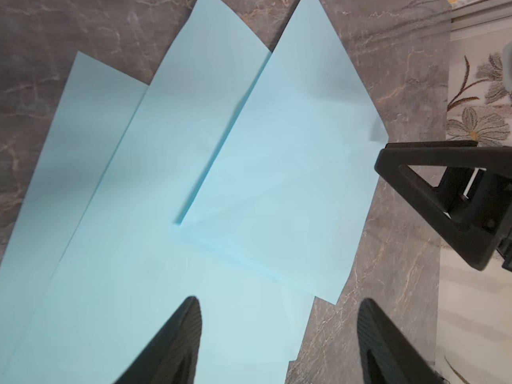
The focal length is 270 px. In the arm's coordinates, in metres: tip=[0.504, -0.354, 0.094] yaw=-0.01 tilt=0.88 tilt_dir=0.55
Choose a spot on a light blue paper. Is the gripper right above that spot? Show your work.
Light blue paper: at (278, 211)
Going straight down, the gripper lands at: (178, 255)
Error right in the picture ≈ 0.077 m
Error up in the picture ≈ 0.012 m
Picture right, in the arm's axes = (cos(yaw), sin(yaw)) = (cos(-0.01), sin(-0.01)) = (1.000, -0.010)
Picture up, in the arm's axes = (-sin(yaw), cos(yaw)) = (0.010, 1.000)
Move = error right * picture right + error up * picture up = 0.077 * (1.000, -0.010) + 0.012 * (0.010, 1.000) = (0.077, 0.011) m
Target = tip + move = (0.504, -0.354) + (0.077, 0.011) = (0.581, -0.343) m
Length of the move = sqrt(0.077^2 + 0.011^2) = 0.078 m
Lined up (within 0.02 m)? 0.078 >= 0.02, so no
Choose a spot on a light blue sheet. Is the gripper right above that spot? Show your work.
Light blue sheet: at (130, 268)
Going straight down, the gripper lands at: (178, 255)
Error right in the picture ≈ -0.024 m
Error up in the picture ≈ 0.000 m
Picture right, in the arm's axes = (cos(yaw), sin(yaw)) = (cos(-0.01), sin(-0.01)) = (1.000, -0.010)
Picture up, in the arm's axes = (-sin(yaw), cos(yaw)) = (0.010, 1.000)
Move = error right * picture right + error up * picture up = -0.024 * (1.000, -0.010) + 0.000 * (0.010, 1.000) = (-0.024, 0.000) m
Target = tip + move = (0.504, -0.354) + (-0.024, 0.000) = (0.480, -0.354) m
Length of the move = sqrt((-0.024)^2 + 0.000^2) = 0.024 m
Lined up (within 0.02 m)? 0.024 >= 0.02, so no
